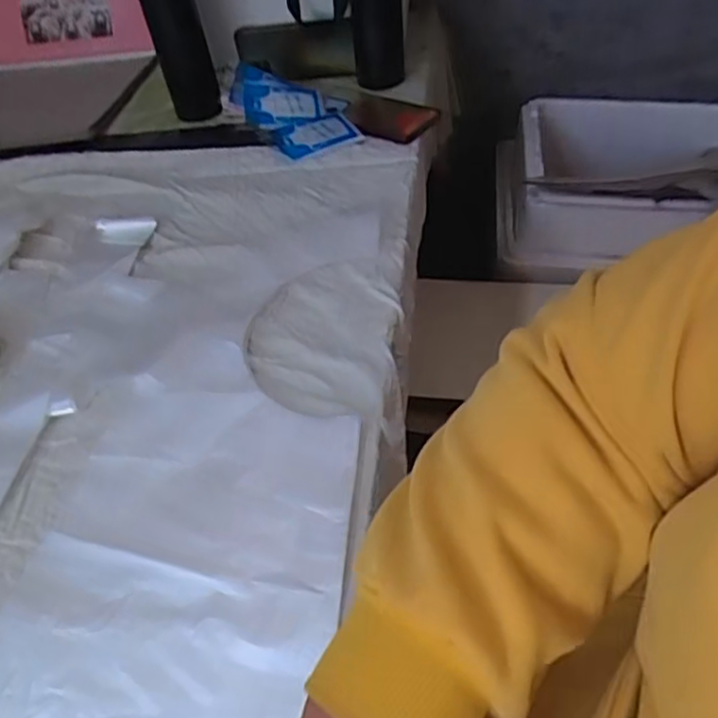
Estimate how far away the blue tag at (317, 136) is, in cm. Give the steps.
Edges: (277, 147), (354, 125)
Real size ≈ 9.1 cm
Size in the image = sqrt((354 - 277)^2 + (147 - 125)^2) = 80 px
Focal length ≈ 680 px
Depth = focal length * real size / size in the image = 680 * 9.1 / 80 = 77.3 cm
